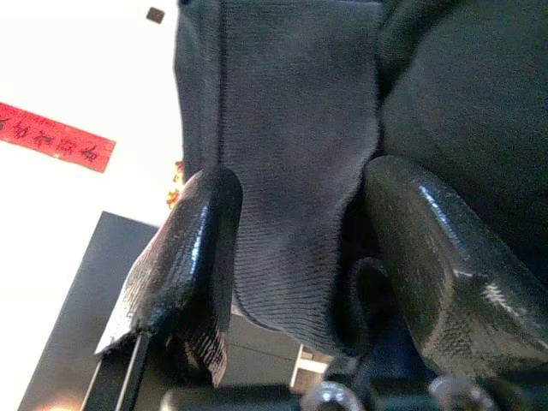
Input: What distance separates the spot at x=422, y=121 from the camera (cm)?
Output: 9.5cm
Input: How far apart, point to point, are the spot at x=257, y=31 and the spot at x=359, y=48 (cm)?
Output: 3.7cm
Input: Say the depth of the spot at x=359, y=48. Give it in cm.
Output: 12.3cm
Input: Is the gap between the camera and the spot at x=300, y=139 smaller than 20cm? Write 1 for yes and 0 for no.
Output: 1
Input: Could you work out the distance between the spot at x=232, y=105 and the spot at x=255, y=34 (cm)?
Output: 2.8cm
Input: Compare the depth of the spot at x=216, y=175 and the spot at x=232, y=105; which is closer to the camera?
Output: the spot at x=216, y=175
